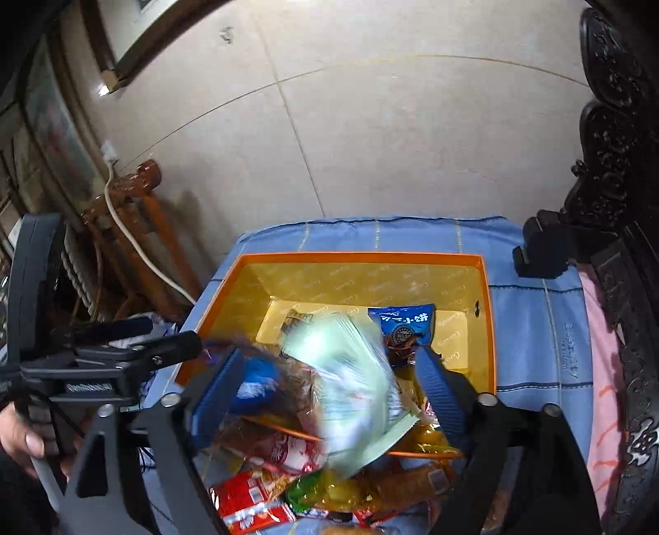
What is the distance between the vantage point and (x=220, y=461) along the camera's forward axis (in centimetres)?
25.8

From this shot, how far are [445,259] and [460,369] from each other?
0.465 ft

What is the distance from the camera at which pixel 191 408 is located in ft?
0.230

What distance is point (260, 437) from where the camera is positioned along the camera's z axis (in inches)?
9.25

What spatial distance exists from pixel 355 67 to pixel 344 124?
0.097 meters

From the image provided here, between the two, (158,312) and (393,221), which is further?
(158,312)

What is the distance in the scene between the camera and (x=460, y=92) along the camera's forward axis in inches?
9.45

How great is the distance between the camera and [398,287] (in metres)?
0.319

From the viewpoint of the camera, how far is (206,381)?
8.4 cm

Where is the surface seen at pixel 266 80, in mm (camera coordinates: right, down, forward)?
(-103, -319, 306)

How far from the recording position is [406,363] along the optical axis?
26.8 cm

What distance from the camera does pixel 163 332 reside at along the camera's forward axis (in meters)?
0.733

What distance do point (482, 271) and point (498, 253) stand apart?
0.591 feet

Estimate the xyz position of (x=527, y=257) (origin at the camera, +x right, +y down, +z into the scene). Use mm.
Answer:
(306, -33, 306)

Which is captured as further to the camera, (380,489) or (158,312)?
(158,312)

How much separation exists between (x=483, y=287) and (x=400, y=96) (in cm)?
27.5

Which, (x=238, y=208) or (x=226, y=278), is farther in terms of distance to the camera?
(x=238, y=208)

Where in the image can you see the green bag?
(350,387)
